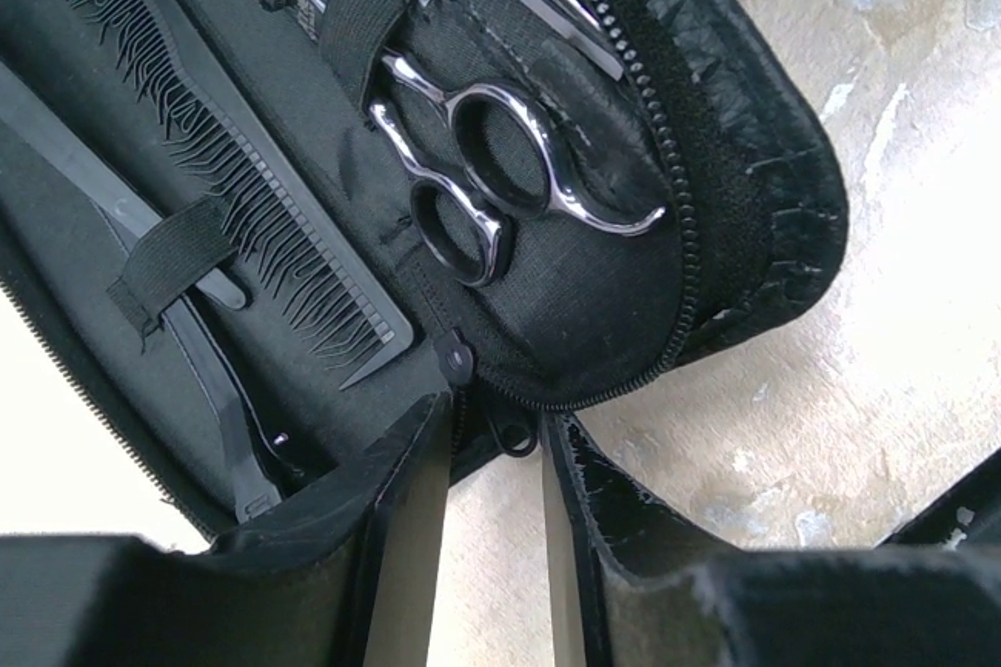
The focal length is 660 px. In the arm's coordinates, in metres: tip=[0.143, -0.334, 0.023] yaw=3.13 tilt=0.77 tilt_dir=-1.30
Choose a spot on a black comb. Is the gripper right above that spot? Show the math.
Black comb: at (231, 174)
Where the gripper would land: (496, 410)
Error right in the picture ≈ -0.067 m
Error up in the picture ≈ 0.053 m
Picture right, in the arm's axes = (cos(yaw), sin(yaw)) = (cos(3.13), sin(3.13)) = (-1.000, 0.012)
Picture up, in the arm's axes = (-sin(yaw), cos(yaw)) = (-0.012, -1.000)
Move = error right × picture right + error up × picture up = -0.067 × (-1.000, 0.012) + 0.053 × (-0.012, -1.000) = (0.066, -0.054) m
Goal = tip + move = (0.143, -0.334) + (0.066, -0.054) = (0.209, -0.388) m
Distance to move = √(0.066² + (-0.054)²) = 0.085 m
Lined up (within 0.02 m)? 0.085 ≥ 0.02, so no
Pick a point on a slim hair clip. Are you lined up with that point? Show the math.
Slim hair clip: at (37, 128)
Where the gripper would land: (496, 410)
Error right in the picture ≈ -0.112 m
Error up in the picture ≈ 0.064 m
Picture right, in the arm's axes = (cos(yaw), sin(yaw)) = (cos(3.13), sin(3.13)) = (-1.000, 0.012)
Picture up, in the arm's axes = (-sin(yaw), cos(yaw)) = (-0.012, -1.000)
Move = error right × picture right + error up × picture up = -0.112 × (-1.000, 0.012) + 0.064 × (-0.012, -1.000) = (0.111, -0.065) m
Goal = tip + move = (0.143, -0.334) + (0.111, -0.065) = (0.254, -0.399) m
Distance to move = √(0.111² + (-0.065)²) = 0.129 m
Lined up (within 0.02 m)? 0.129 ≥ 0.02, so no
